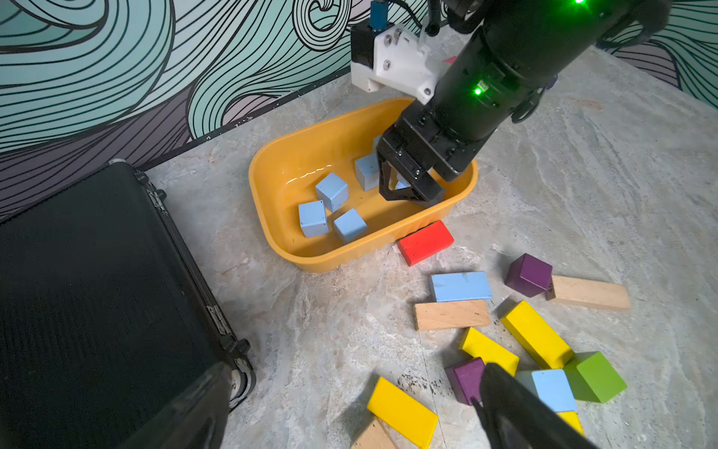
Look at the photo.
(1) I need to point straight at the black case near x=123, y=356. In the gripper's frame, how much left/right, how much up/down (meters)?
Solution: It's 0.191 m left and 0.094 m down in the gripper's frame.
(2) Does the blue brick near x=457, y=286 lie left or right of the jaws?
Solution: Right!
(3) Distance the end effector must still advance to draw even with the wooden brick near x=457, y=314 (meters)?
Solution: It's 0.135 m.
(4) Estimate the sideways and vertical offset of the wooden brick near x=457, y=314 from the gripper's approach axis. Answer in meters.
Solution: Shift 0.108 m right and 0.106 m down.
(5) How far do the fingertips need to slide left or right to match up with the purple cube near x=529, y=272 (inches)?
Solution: Estimate: 7.3 in right.
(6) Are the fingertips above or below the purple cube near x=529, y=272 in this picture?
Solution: In the picture, the fingertips are below the purple cube near x=529, y=272.
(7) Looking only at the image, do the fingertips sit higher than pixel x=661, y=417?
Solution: Yes.
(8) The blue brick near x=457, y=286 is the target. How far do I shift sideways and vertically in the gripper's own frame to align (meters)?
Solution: Shift 0.113 m right and 0.089 m down.
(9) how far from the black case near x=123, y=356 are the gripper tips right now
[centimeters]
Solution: 22.7 cm in a straight line.
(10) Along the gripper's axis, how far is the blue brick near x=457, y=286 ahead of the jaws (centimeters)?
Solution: Roughly 15.7 cm.
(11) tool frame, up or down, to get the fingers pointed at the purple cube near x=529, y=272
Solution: Move down.
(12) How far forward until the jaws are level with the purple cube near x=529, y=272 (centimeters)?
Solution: Approx. 15.4 cm.
